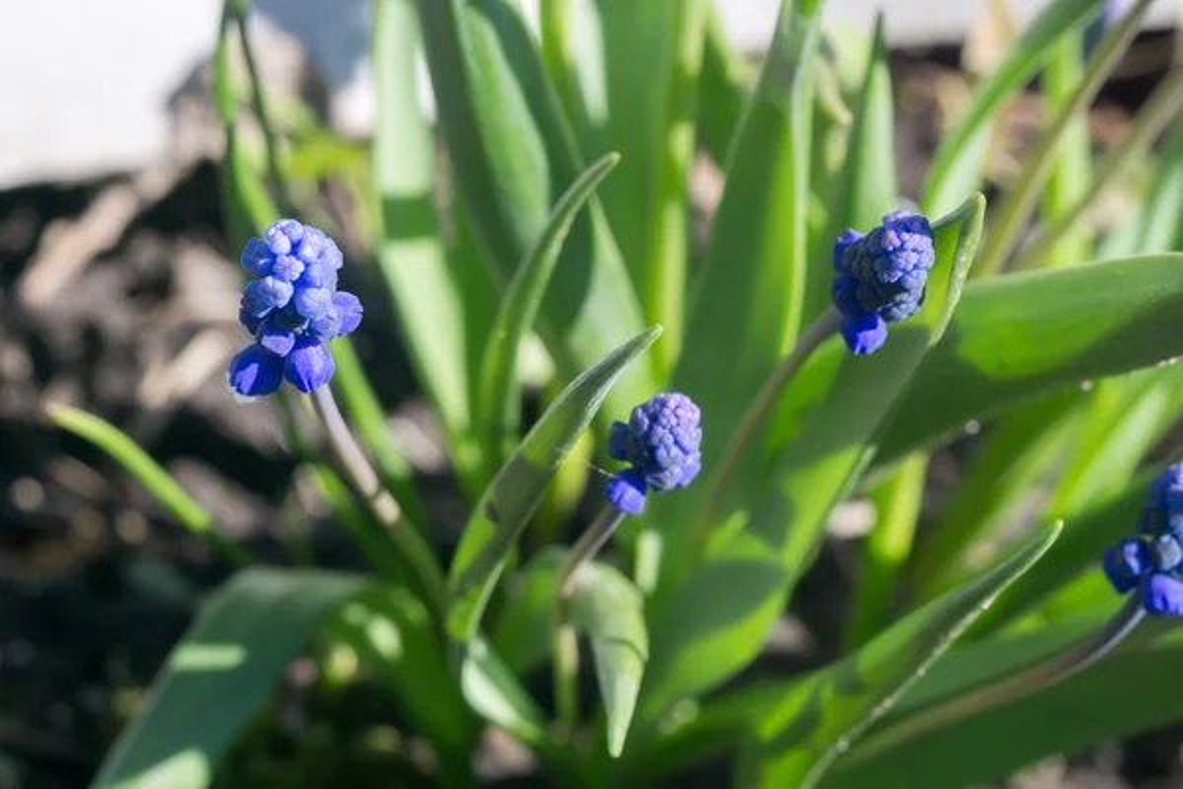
[request] The purple-blue floret near (290, 310) — how long is it?
[reply] It comes to about 2.2 centimetres.
[request] What's the camera depth reading for the purple-blue floret near (290, 310)?
[reply] I'd say 26.7 centimetres.
[request] Estimate the purple-blue floret near (290, 310)'s real width, not how big it looks in the image.
[reply] Probably around 1.6 centimetres.
[request] Find the true width of the green stem near (1012, 683).
[reply] Close to 0.3 centimetres.
[request] From this vantage point, how far off is the green leaf near (799, 492)?
[reply] It's roughly 33.1 centimetres from the lens.
